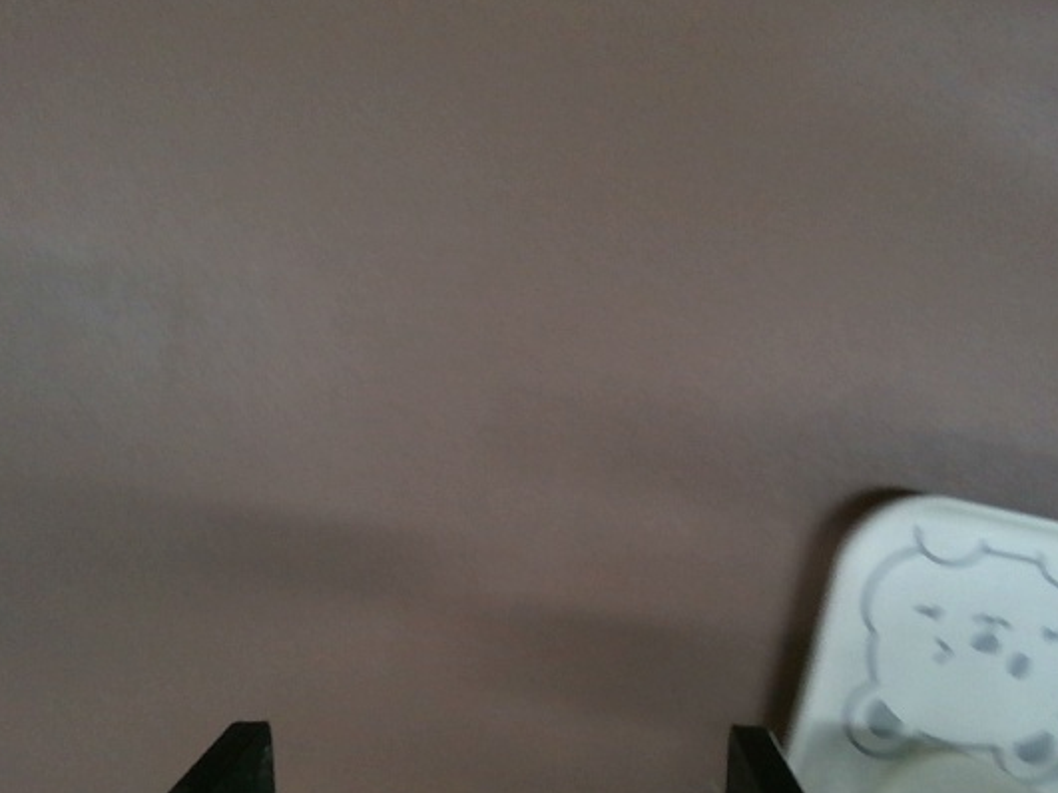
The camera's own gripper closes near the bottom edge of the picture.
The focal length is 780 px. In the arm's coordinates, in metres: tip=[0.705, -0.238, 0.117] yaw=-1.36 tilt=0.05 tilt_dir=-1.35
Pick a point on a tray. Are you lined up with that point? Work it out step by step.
Tray: at (981, 646)
Where the gripper would land: (502, 616)
Offset right in the image: about 0.182 m
Offset up in the image: about -0.019 m
Image right, in the arm's axes = (cos(yaw), sin(yaw)) = (cos(-1.36), sin(-1.36)) = (0.209, -0.978)
Image up, in the arm's axes = (-sin(yaw), cos(yaw)) = (0.978, 0.209)
Move = offset right * image right + offset up * image up = 0.182 * (0.209, -0.978) + (-0.019) * (0.978, 0.209) = (0.019, -0.182) m
Target = tip + move = (0.705, -0.238) + (0.019, -0.182) = (0.724, -0.420) m
Length of the move = sqrt(0.019^2 + (-0.182)^2) = 0.183 m
Lined up (within 0.02 m)? 0.183 >= 0.02, so no
